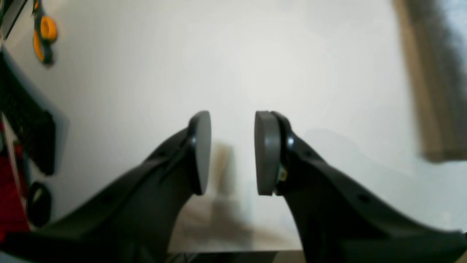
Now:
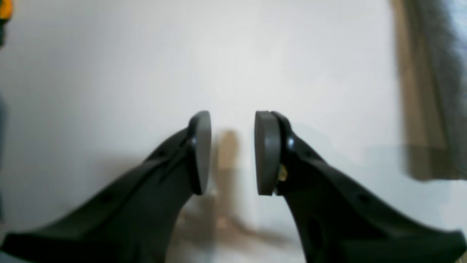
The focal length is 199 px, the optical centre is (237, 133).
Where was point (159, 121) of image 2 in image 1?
hidden
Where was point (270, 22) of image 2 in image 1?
[289, 32]
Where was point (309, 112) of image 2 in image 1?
[329, 107]
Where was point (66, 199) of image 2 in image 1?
hidden
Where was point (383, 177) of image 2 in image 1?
[401, 162]
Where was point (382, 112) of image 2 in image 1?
[395, 103]
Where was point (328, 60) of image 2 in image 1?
[342, 61]
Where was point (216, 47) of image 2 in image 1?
[243, 57]
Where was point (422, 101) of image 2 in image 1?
[432, 91]
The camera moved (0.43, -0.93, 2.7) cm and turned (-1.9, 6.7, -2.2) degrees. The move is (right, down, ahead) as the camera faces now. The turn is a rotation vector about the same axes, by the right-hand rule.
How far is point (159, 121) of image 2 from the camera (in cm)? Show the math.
In image 1: hidden, so can't triangulate
Depth by eye ~ 20.2 cm
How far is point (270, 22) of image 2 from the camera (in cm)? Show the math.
In image 1: (289, 32)
Lens distortion: small
Without the rotation = (289, 32) rotated by (1.9, -6.7, 2.2) degrees = (269, 28)
Parallax in y = 28 - 22 = 6 px, too small to triangulate
Depth by eye ~ 15.1 cm
